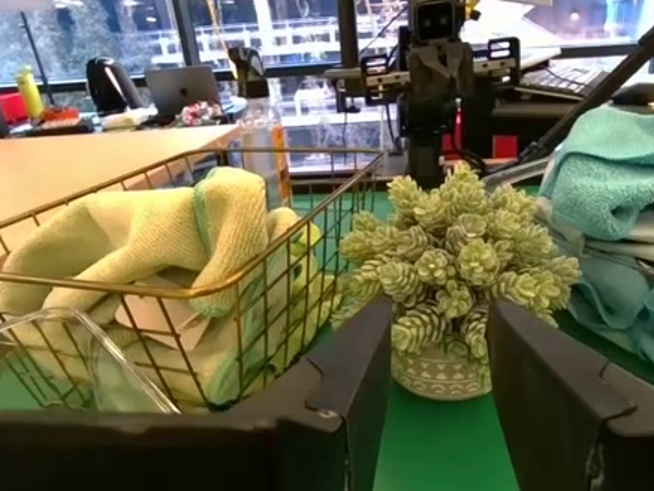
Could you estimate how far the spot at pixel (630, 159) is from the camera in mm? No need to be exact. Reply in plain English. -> Approximately 295 millimetres.
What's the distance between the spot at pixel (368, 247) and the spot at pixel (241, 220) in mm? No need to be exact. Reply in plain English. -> approx 81 millimetres
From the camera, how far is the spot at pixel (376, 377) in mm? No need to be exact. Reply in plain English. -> Around 79 millimetres.
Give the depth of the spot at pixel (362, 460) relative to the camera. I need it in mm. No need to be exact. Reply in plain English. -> About 72 millimetres from the camera.
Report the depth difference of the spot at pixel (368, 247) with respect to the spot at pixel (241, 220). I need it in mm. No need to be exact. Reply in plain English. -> That's about 42 millimetres.
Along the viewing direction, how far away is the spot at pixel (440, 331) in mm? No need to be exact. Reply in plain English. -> Its depth is about 243 millimetres.
